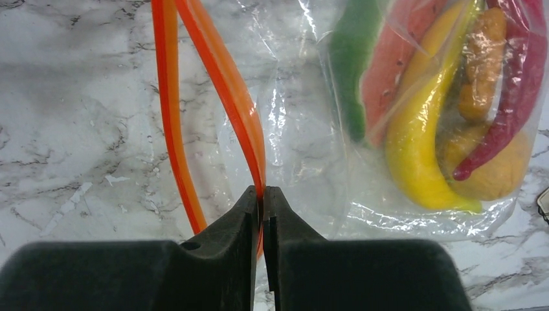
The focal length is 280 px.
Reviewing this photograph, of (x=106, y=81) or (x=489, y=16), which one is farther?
(x=106, y=81)

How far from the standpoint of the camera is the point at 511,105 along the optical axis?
0.18m

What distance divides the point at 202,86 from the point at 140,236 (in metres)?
0.14

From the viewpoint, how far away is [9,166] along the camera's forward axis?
0.664 ft

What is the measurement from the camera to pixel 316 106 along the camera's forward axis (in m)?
0.22

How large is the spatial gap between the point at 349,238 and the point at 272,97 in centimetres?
14.6

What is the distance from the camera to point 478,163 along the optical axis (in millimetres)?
197

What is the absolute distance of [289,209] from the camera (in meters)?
0.11

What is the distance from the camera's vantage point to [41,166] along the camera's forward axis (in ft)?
0.67

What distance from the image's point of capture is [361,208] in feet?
0.82

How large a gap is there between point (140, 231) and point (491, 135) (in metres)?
0.27

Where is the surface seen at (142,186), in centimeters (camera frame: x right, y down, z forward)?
(-10.6, 2.3, 21.9)

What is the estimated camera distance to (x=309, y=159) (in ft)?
0.75

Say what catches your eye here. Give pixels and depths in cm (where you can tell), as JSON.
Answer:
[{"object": "orange zip strip", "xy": [220, 85]}, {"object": "yellow banana", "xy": [414, 149], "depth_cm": 19.9}, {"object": "pink-red watermelon slice", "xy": [388, 71], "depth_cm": 20.3}]

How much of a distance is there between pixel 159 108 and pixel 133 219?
0.10 meters

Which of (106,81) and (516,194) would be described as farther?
(516,194)

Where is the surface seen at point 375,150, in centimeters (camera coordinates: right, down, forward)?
(8.1, -0.6, 23.0)

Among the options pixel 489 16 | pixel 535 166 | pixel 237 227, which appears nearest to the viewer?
pixel 237 227
